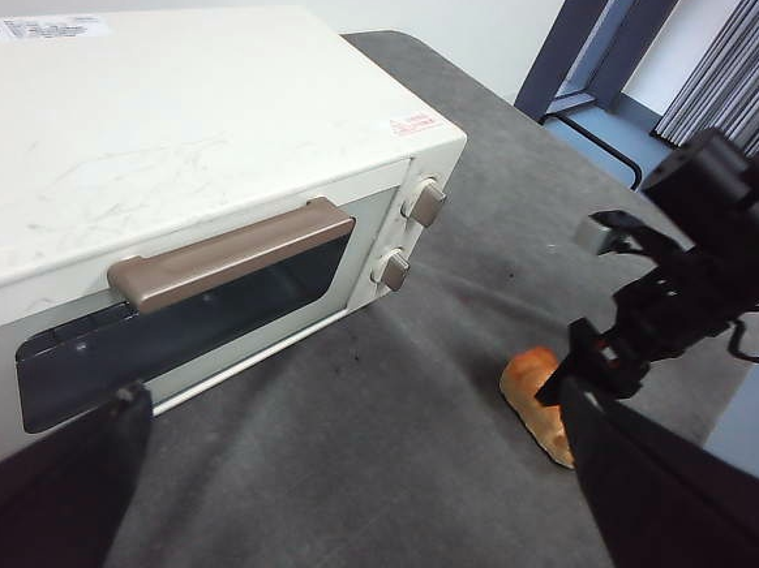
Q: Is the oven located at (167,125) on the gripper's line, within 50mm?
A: no
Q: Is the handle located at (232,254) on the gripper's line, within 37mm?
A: no
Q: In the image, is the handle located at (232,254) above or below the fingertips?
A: above
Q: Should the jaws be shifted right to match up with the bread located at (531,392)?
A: yes
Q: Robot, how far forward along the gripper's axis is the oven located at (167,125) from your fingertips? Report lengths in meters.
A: 0.23
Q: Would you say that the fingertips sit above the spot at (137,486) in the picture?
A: yes
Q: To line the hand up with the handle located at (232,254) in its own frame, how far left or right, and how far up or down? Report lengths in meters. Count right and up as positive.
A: [-0.06, -0.03]
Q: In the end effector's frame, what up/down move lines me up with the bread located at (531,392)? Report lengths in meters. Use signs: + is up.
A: -0.22
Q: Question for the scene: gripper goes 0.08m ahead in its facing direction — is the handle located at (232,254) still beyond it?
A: yes
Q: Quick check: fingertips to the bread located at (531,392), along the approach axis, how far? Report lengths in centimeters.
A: 33
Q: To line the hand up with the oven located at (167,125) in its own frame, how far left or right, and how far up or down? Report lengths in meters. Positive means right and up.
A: [-0.11, 0.02]
